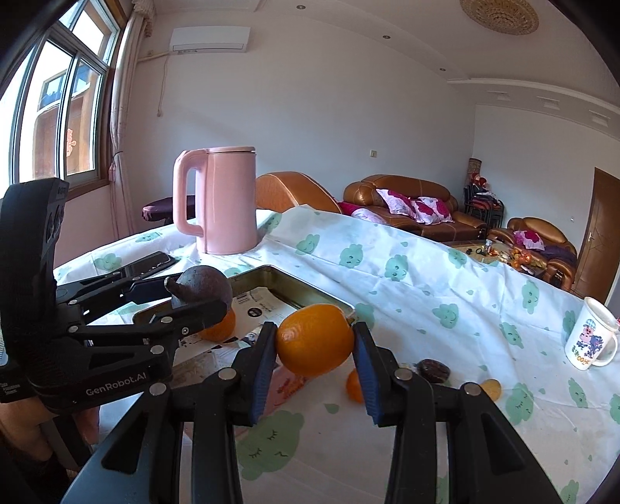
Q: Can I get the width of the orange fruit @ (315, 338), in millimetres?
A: 36 mm.
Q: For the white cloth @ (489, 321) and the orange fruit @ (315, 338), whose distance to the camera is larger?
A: The white cloth.
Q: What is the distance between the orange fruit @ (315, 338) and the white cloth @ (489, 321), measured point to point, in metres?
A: 0.341 m.
